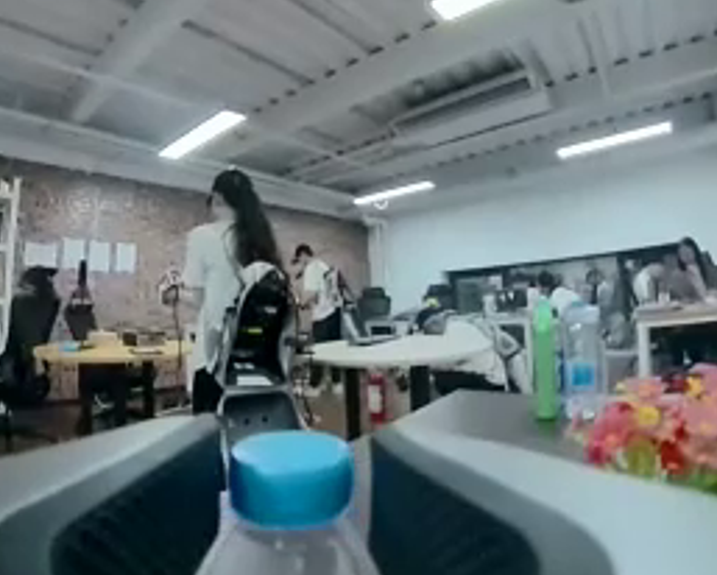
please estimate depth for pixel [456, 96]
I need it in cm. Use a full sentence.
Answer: The z-distance from the camera to pixel [456, 96] is 367.0 cm.
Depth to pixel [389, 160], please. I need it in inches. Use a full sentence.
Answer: Measured from the camera, pixel [389, 160] is 204.1 in away.
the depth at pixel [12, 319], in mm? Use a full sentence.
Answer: In this image, the depth of pixel [12, 319] is roughly 2193 mm.
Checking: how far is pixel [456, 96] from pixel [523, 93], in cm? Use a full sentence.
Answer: The distance from pixel [456, 96] to pixel [523, 93] is 62.3 cm.
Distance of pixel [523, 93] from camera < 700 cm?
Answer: yes
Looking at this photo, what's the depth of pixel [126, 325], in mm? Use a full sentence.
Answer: The camera is separated from pixel [126, 325] by 4092 mm.
